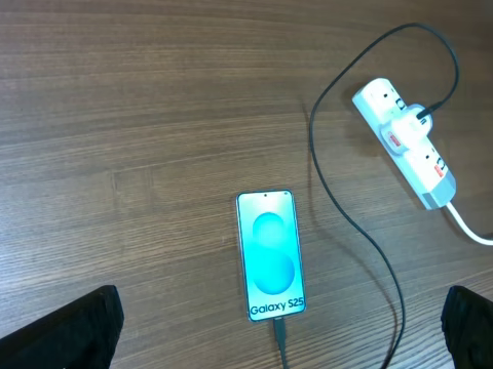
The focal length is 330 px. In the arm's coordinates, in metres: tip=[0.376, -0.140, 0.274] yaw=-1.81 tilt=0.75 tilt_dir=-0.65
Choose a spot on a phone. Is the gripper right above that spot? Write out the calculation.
Phone: pixel (270, 254)
Where the gripper would land: (190, 269)
Gap right in the picture ~ 0.088 m
Gap up in the picture ~ 0.017 m
Picture right, in the arm's axes = (cos(yaw), sin(yaw)) = (cos(-1.81), sin(-1.81)) = (-0.237, -0.972)
Picture up, in the arm's axes = (-sin(yaw), cos(yaw)) = (0.972, -0.237)
Move = gap right * picture right + gap up * picture up = 0.088 * (-0.237, -0.972) + 0.017 * (0.972, -0.237) = (-0.004, -0.090) m
New position = tip + move = (0.376, -0.140) + (-0.004, -0.090) = (0.372, -0.230) m
Length of the move = sqrt((-0.004)**2 + (-0.090)**2) = 0.090 m
Lined up (within 0.02 m)? 0.090 >= 0.02, so no
